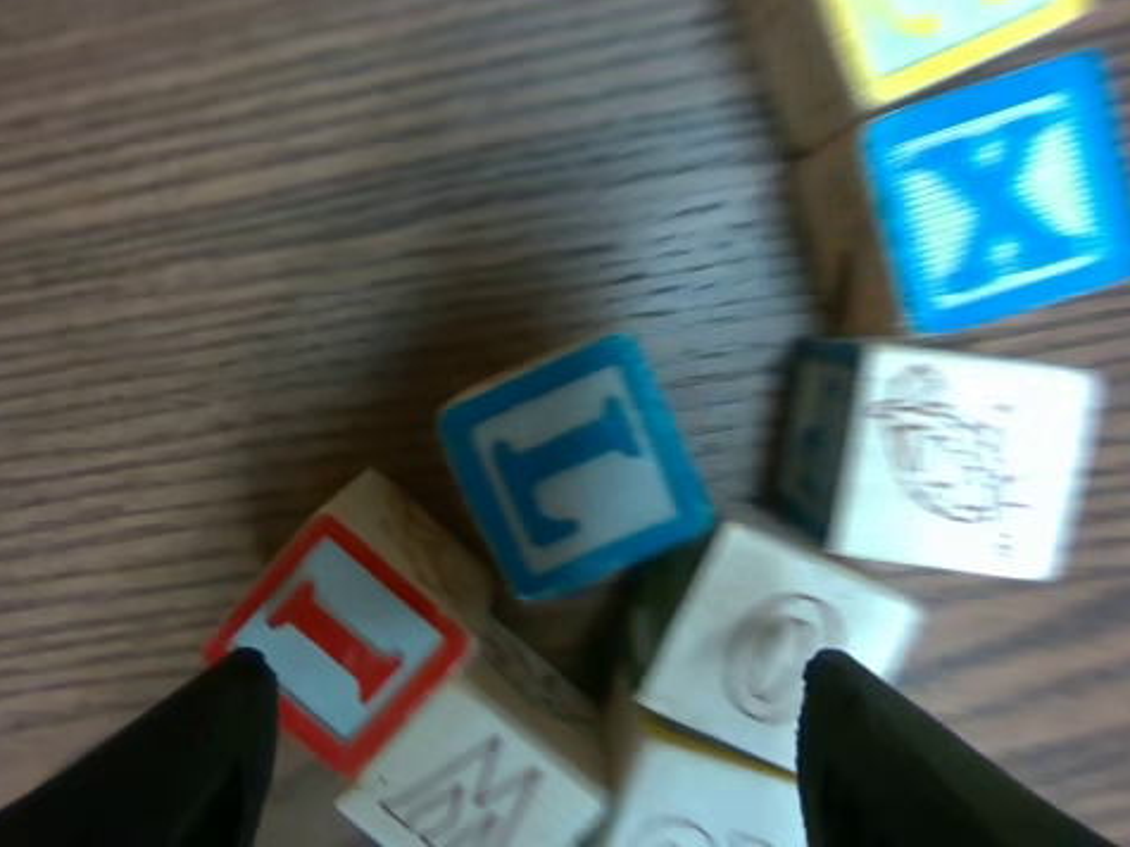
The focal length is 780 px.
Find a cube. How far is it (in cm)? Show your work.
Position in the image: (562, 441)
Opposite edges: (531, 366), (617, 570)
Apparent span = √((617 - 531)² + (570 - 366)²) = 221 px
Physical span ≈ 3.0 cm
Depth = focal length · physical span / apparent span = 780 · 3.0 / 221 = 10.6 cm
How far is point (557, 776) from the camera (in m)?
0.112
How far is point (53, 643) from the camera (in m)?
0.145
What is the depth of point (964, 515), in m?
0.105
